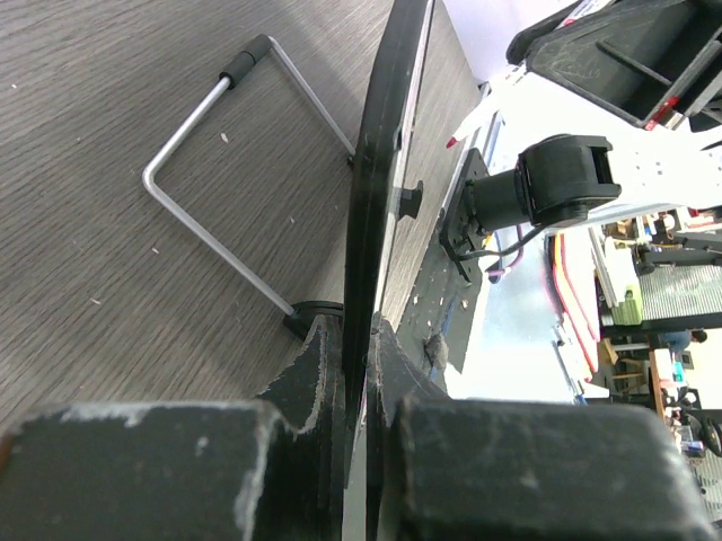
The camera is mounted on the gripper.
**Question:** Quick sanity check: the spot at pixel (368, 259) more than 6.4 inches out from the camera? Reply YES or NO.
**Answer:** NO

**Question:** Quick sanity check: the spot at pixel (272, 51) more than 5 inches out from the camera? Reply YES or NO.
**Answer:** YES

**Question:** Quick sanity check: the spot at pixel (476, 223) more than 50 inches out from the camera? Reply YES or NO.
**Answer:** NO

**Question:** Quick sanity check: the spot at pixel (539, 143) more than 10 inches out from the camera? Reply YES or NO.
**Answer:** YES

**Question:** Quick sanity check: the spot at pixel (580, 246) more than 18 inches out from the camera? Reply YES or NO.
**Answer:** YES

